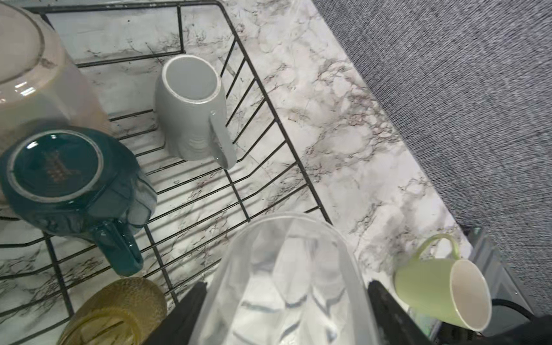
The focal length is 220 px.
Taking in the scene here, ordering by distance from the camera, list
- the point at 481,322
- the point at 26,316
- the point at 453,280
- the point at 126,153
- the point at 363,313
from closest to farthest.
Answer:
the point at 363,313 → the point at 126,153 → the point at 26,316 → the point at 481,322 → the point at 453,280

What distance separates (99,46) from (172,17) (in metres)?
0.122

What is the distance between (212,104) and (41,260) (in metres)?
0.234

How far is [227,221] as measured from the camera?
307mm

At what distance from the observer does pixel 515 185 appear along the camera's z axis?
16.59 inches

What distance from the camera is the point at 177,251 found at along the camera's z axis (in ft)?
0.908

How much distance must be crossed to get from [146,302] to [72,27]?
36.1 cm

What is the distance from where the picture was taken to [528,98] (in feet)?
1.171

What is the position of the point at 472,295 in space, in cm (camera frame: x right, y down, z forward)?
(28.1, 16.4, 30.1)

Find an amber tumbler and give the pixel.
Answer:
(111, 318)

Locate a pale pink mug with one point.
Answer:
[6, 71]

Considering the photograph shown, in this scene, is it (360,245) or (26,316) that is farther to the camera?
(360,245)

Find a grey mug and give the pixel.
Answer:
[192, 109]

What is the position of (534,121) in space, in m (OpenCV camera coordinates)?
(0.453, -0.084, 0.363)

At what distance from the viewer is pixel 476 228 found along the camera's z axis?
0.512 metres

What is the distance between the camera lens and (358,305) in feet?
0.228

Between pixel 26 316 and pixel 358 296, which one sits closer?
pixel 358 296

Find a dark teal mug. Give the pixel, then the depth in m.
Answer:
(73,180), 0.146 m

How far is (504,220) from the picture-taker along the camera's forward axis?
46.3 cm

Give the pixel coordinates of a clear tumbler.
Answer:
(286, 240)

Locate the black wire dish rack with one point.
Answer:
(273,116)

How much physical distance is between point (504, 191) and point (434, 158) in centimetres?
13.9

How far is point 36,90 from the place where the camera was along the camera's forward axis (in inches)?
6.08
